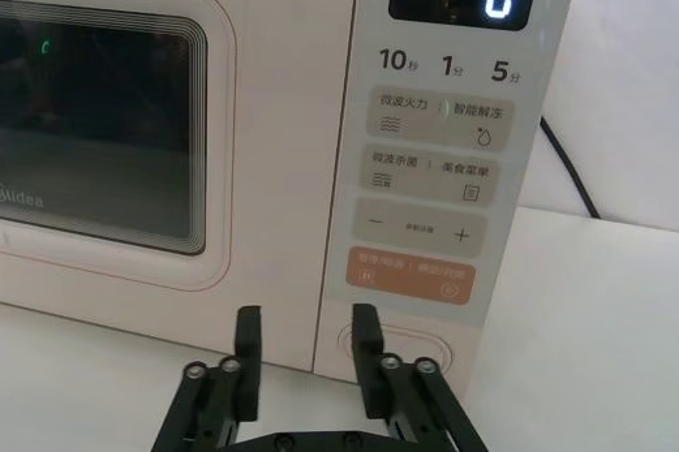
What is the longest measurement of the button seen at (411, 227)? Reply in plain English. Estimated 57 mm.
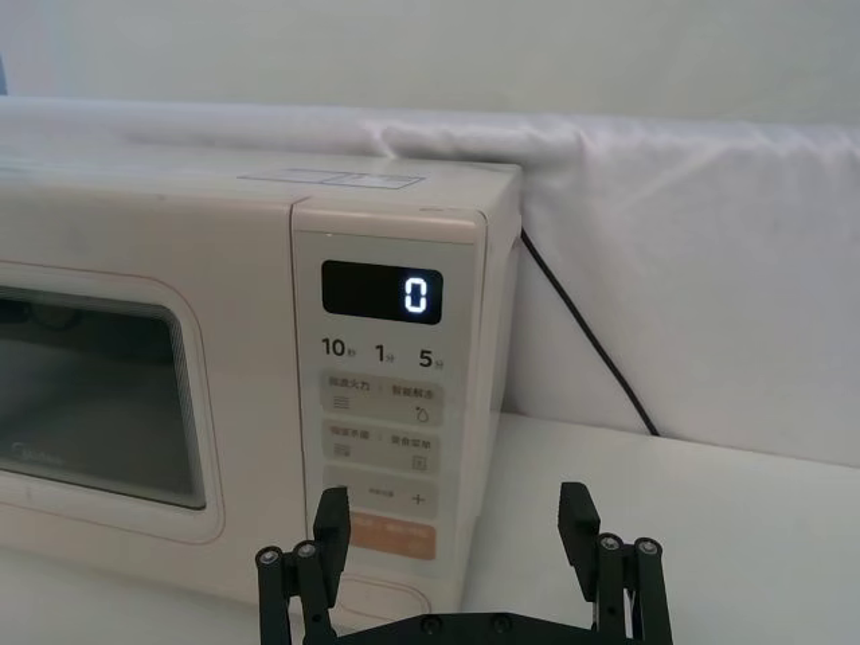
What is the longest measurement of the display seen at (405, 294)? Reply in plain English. Estimated 51 mm.
